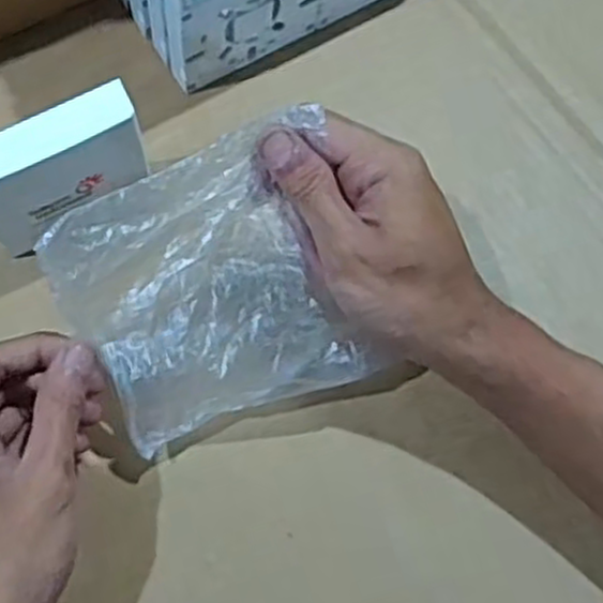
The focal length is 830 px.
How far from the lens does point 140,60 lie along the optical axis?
1.503ft

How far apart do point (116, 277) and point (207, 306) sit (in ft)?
0.14

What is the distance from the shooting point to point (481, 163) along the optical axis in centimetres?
46.2

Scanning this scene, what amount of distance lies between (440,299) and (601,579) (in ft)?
0.49

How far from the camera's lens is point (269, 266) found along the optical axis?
14.35 inches

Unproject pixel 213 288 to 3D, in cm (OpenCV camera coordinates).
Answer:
(-3.9, -0.6, 36.1)

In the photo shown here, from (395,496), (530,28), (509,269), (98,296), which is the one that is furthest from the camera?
(530,28)

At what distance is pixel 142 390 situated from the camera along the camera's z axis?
36.9cm

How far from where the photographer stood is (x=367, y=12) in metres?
0.49

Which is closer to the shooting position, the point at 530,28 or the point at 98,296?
the point at 98,296

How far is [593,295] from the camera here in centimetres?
44.6

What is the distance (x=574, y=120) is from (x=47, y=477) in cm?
33.5

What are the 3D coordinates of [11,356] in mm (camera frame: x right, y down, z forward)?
(-125, 23, 346)

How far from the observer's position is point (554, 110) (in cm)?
47.6

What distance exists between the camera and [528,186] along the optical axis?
1.513 feet

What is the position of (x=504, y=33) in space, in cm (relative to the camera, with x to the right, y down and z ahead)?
(11.4, -15.5, 48.9)

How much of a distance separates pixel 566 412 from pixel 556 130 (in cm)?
18.3

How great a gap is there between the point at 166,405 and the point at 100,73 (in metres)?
0.20

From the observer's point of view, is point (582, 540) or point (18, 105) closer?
point (582, 540)

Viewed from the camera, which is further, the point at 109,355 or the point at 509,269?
the point at 509,269

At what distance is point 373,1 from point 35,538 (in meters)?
0.34

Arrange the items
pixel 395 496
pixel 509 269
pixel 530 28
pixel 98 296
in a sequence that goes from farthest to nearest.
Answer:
pixel 530 28, pixel 509 269, pixel 395 496, pixel 98 296

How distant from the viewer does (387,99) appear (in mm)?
462
